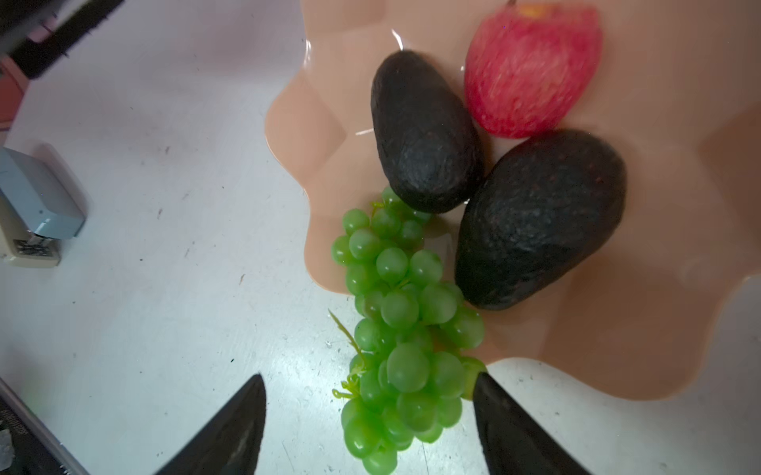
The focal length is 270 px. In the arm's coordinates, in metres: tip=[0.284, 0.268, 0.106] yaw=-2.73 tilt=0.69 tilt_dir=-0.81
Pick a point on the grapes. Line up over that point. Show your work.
Grapes: at (403, 323)
Where the gripper would land: (386, 356)
Offset right in the picture: about 0.010 m
Offset up in the picture: about 0.016 m
Picture right, in the arm's axes = (cos(yaw), sin(yaw)) = (cos(-2.73), sin(-2.73)) = (-0.916, -0.400)
Picture up, in the arm's axes = (-sin(yaw), cos(yaw)) = (0.400, -0.916)
Move = offset right * picture right + offset up * picture up = 0.010 * (-0.916, -0.400) + 0.016 * (0.400, -0.916) = (-0.003, -0.019) m
New position = tip + move = (0.284, 0.268) + (-0.003, -0.019) = (0.281, 0.249) m
Length of the move = sqrt((-0.003)^2 + (-0.019)^2) = 0.019 m
Lined up before moving (within 0.02 m)? 0.019 < 0.02, so yes
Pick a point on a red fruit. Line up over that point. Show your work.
Red fruit: at (531, 69)
Where the gripper would land: (386, 356)
Offset right in the picture: about 0.068 m
Offset up in the picture: about 0.114 m
Picture right, in the arm's axes = (cos(yaw), sin(yaw)) = (cos(-2.73), sin(-2.73)) = (-0.916, -0.400)
Picture up, in the arm's axes = (-sin(yaw), cos(yaw)) = (0.400, -0.916)
Move = offset right * picture right + offset up * picture up = 0.068 * (-0.916, -0.400) + 0.114 * (0.400, -0.916) = (-0.017, -0.132) m
New position = tip + move = (0.284, 0.268) + (-0.017, -0.132) = (0.267, 0.136) m
Length of the move = sqrt((-0.017)^2 + (-0.132)^2) = 0.133 m
Lined up before moving (within 0.02 m)? 0.133 >= 0.02, so no
